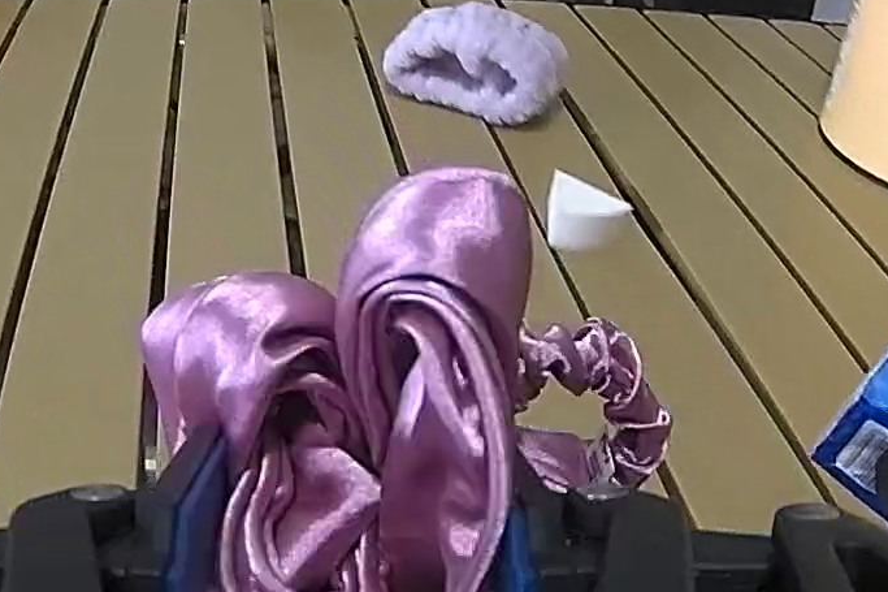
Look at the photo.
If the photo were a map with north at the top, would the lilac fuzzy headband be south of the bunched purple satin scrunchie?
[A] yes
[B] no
B
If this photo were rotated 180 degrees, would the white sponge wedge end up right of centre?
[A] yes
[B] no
B
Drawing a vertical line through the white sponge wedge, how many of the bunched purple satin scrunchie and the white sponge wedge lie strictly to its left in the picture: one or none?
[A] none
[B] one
B
